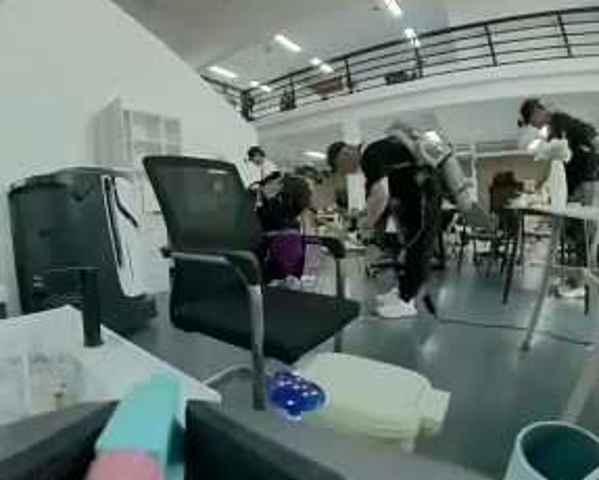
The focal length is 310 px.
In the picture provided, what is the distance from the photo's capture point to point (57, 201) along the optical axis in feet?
4.099

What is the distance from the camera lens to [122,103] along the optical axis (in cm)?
234.5

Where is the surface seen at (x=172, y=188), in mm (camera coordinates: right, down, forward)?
(-412, -177, 986)

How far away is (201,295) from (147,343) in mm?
896

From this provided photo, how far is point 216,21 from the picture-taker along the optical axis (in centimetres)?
622.1

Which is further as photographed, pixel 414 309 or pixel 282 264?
pixel 414 309

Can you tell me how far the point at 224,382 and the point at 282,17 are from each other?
23.145 ft

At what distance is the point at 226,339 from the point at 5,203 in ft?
5.557

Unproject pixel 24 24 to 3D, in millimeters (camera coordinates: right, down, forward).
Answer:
(-2047, -1904, 1625)

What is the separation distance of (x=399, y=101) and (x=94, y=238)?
5.144m

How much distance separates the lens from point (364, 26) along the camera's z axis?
635.6 cm

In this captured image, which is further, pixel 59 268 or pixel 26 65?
pixel 26 65

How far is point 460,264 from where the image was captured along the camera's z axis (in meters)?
3.798

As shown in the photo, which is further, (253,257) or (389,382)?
(253,257)

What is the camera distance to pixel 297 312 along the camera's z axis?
0.988m

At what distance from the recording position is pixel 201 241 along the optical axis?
0.996 metres

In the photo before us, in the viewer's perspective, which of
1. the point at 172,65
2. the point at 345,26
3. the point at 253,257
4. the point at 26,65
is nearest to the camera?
the point at 253,257

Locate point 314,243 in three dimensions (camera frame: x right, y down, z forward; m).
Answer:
(0.054, 0.011, 1.196)

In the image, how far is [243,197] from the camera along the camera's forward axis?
4.192ft

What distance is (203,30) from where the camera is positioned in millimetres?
6355

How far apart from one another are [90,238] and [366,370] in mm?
1441

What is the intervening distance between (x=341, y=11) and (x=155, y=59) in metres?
4.457

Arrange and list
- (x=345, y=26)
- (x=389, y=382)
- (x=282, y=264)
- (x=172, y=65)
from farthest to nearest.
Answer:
(x=345, y=26) → (x=172, y=65) → (x=282, y=264) → (x=389, y=382)
